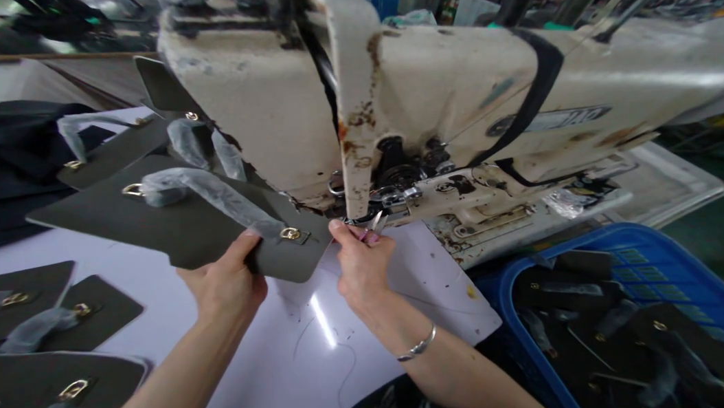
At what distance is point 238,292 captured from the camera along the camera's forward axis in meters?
0.239

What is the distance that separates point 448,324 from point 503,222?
0.279 meters

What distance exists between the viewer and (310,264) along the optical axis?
0.877 ft

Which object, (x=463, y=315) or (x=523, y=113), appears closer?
(x=523, y=113)

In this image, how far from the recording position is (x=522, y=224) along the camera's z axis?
0.435 metres

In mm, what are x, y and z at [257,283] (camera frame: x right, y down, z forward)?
(-110, 115, 266)

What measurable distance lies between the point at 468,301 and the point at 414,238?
0.166 m

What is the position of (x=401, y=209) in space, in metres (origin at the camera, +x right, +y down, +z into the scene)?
(0.059, 0.010, 0.306)

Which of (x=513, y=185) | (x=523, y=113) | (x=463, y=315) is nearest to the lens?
(x=523, y=113)

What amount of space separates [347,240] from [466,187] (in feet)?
0.712

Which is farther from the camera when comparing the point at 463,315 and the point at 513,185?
the point at 463,315

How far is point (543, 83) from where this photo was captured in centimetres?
9.8

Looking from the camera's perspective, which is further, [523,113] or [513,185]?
[513,185]

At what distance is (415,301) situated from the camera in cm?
36.7

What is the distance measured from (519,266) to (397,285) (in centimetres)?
23.5

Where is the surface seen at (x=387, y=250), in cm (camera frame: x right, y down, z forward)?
(3.2, 7.3, 26.1)

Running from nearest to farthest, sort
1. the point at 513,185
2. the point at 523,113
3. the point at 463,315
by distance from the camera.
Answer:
1. the point at 523,113
2. the point at 513,185
3. the point at 463,315

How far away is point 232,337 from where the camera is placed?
24.7 cm

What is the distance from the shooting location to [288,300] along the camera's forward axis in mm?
381

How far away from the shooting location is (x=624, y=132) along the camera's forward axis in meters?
0.177

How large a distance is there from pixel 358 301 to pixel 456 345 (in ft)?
0.411

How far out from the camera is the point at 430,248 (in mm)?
405

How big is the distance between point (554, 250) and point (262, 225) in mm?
517
